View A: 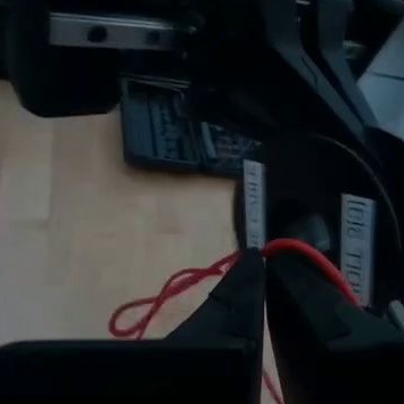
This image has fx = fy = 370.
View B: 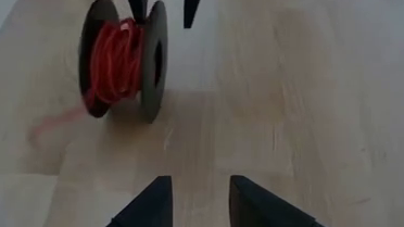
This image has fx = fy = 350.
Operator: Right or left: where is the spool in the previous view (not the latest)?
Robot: Right.
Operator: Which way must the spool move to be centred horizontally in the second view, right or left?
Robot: Right.
